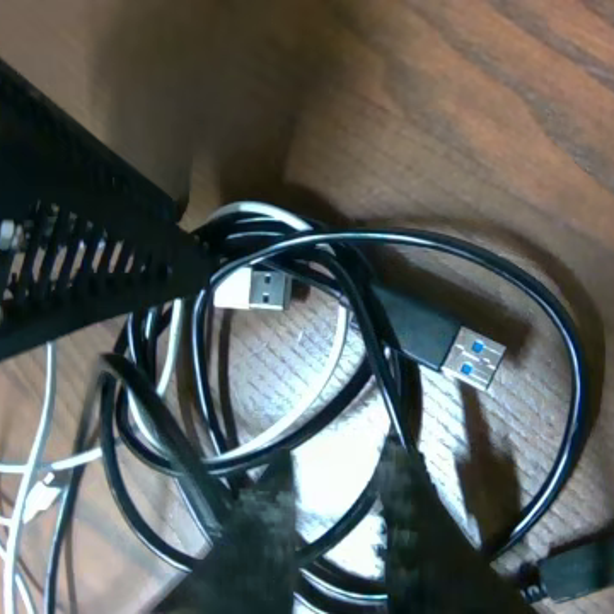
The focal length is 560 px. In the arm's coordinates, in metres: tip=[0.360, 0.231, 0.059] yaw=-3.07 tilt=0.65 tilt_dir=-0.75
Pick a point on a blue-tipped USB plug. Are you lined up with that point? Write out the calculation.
Blue-tipped USB plug: pixel (457, 348)
Spot straight below the gripper: (436, 438)
Offset right in the picture ≈ 0.009 m
Offset up in the picture ≈ 0.025 m
Picture right, in the arm's axes = (cos(yaw), sin(yaw)) = (cos(-3.07), sin(-3.07)) = (-0.997, -0.072)
Picture up, in the arm's axes = (-sin(yaw), cos(yaw)) = (0.072, -0.997)
Move = offset right × picture right + offset up × picture up = 0.009 × (-0.997, -0.072) + 0.025 × (0.072, -0.997) = (-0.007, -0.026) m
Goal = tip + move = (0.360, 0.231) + (-0.007, -0.026) = (0.353, 0.205) m
Distance to move = √((-0.007)² + (-0.026)²) = 0.027 m
Lined up (within 0.02 m)? 0.027 ≥ 0.02, so no
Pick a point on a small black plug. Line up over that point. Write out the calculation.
Small black plug: pixel (594, 560)
Spot straight below the gripper: (436, 438)
Offset right in the picture ≈ 0.039 m
Offset up in the picture ≈ -0.025 m
Picture right, in the arm's axes = (cos(yaw), sin(yaw)) = (cos(-3.07), sin(-3.07)) = (-0.997, -0.072)
Picture up, in the arm's axes = (-sin(yaw), cos(yaw)) = (0.072, -0.997)
Move = offset right × picture right + offset up × picture up = 0.039 × (-0.997, -0.072) + (-0.025) × (0.072, -0.997) = (-0.041, 0.022) m
Goal = tip + move = (0.360, 0.231) + (-0.041, 0.022) = (0.319, 0.253) m
Distance to move = √((-0.041)² + 0.022²) = 0.047 m
Lined up before the move (within 0.02 m)? 0.047 ≥ 0.02, so no
